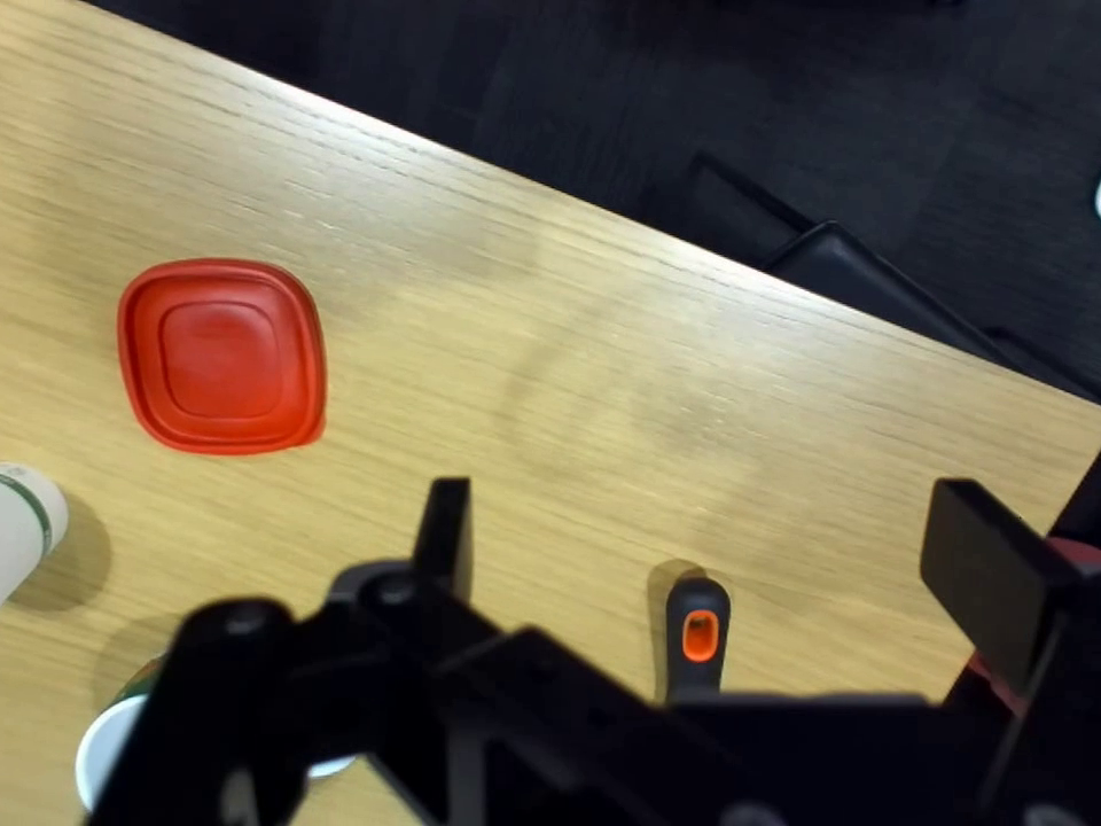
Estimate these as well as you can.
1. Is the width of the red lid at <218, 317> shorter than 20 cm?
Yes.
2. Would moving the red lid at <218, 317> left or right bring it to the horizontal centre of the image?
Right.
